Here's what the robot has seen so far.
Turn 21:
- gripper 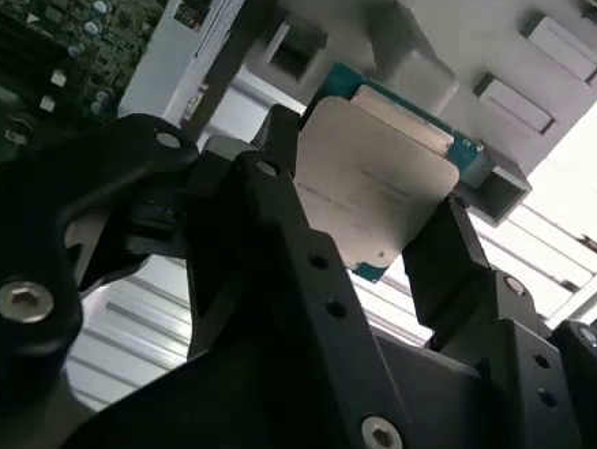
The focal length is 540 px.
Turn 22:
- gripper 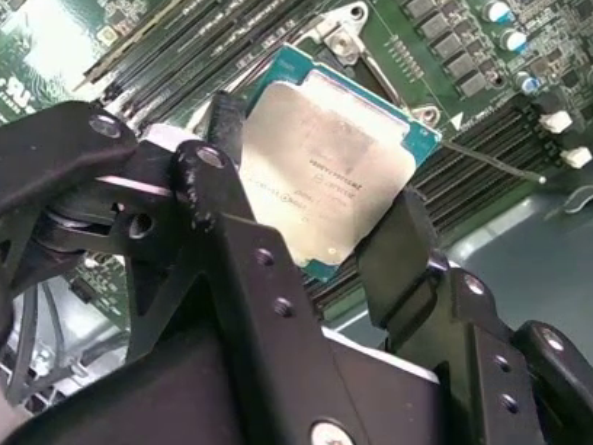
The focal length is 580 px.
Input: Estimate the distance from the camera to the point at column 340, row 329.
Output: approx. 11.8 inches
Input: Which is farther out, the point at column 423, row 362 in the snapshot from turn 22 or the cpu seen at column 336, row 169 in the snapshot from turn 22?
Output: the cpu seen at column 336, row 169 in the snapshot from turn 22
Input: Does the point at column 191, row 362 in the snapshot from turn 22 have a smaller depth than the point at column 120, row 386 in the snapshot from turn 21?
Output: yep
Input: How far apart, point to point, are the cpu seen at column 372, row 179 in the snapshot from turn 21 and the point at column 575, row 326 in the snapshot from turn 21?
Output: approx. 2.3 inches
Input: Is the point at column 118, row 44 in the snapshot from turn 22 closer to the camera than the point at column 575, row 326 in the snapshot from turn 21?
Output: nope
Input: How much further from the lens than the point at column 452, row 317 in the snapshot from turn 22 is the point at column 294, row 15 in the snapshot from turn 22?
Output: approx. 4.9 inches
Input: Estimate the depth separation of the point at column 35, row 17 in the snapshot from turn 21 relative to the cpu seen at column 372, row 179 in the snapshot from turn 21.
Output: approx. 7.8 inches
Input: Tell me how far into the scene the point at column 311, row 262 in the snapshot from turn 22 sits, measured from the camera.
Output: approx. 6.2 inches
